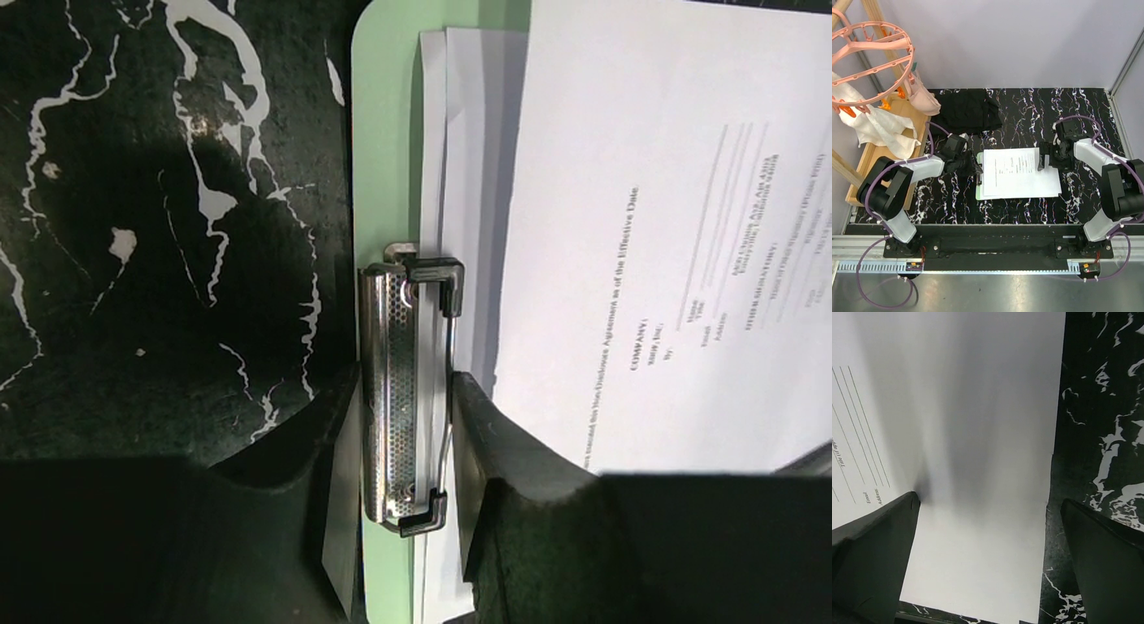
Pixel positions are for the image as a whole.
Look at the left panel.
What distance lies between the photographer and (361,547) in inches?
7.09

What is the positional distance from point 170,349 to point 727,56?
0.18m

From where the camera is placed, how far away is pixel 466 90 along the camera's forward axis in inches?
5.07

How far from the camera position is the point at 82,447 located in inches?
4.67

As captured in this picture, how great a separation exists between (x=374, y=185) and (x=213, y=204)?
39 millimetres

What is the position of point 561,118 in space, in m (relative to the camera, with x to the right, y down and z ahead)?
(0.041, -0.057, 0.144)

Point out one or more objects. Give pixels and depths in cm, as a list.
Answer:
- blank sheet [461, 156]: 13.5 cm
- printed top sheet [676, 195]: 17.4 cm

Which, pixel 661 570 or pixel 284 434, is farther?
pixel 284 434

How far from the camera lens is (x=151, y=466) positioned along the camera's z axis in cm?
3.4

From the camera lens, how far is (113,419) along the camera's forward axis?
120mm

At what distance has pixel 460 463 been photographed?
4.27 inches

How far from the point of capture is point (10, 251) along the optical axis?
9.7 cm

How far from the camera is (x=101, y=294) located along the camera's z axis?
0.356 ft

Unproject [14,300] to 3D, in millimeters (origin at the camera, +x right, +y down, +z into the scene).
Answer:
(-81, -3, 101)

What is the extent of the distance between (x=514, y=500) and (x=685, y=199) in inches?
6.20

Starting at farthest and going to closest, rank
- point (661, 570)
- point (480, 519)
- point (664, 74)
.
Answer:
point (664, 74) > point (480, 519) > point (661, 570)

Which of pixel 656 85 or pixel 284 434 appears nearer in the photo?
pixel 284 434

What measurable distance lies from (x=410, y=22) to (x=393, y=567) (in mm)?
176
